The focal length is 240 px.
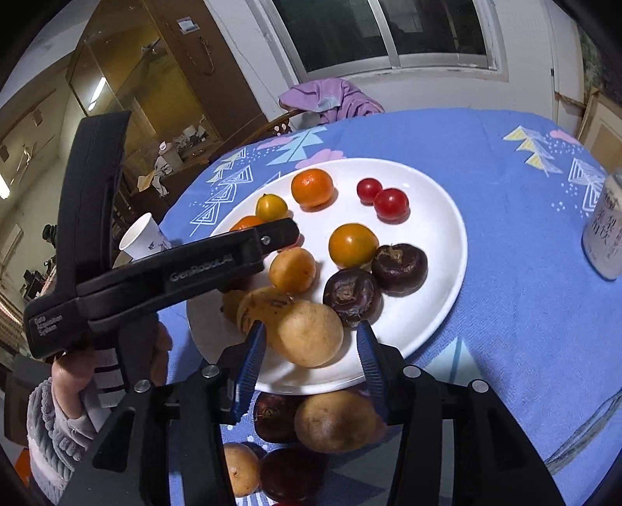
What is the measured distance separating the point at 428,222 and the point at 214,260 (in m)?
0.17

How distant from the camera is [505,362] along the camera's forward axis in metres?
0.11

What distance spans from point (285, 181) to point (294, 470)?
0.30m

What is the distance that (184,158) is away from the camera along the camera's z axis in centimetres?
114.7

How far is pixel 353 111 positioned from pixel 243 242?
0.90 meters

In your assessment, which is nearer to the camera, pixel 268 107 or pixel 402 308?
pixel 402 308

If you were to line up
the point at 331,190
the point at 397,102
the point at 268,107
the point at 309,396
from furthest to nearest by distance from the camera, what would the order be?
the point at 268,107
the point at 397,102
the point at 331,190
the point at 309,396

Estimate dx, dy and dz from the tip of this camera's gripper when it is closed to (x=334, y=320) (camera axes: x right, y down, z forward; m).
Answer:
(0.011, -0.005, 0.007)

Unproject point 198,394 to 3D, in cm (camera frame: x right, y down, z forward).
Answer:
(-3.6, 4.1, 6.1)

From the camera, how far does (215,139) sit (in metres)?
1.03

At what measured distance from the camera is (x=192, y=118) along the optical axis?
1200mm

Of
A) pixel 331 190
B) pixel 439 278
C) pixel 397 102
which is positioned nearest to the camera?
pixel 439 278

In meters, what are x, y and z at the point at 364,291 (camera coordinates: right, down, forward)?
(0.034, 0.017, 0.154)

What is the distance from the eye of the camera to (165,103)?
100.3cm

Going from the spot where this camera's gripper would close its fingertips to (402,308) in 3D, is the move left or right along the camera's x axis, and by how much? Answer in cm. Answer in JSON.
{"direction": "right", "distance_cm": 6.2}

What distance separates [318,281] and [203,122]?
1313 millimetres

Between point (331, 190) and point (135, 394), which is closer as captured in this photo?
point (135, 394)

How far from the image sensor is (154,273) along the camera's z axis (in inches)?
3.03

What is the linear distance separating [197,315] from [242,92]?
1367 millimetres

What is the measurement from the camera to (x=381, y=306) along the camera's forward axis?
0.17 m

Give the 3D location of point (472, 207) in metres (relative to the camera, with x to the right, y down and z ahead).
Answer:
(0.163, -0.059, 0.200)

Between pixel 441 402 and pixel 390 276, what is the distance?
4.24 inches

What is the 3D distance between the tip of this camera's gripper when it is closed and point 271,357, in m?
0.06

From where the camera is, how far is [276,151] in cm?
44.4

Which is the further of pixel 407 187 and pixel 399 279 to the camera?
pixel 407 187

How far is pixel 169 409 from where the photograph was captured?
0.197 feet

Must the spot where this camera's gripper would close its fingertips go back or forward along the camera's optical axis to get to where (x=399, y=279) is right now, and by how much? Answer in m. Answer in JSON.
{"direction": "forward", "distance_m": 0.026}
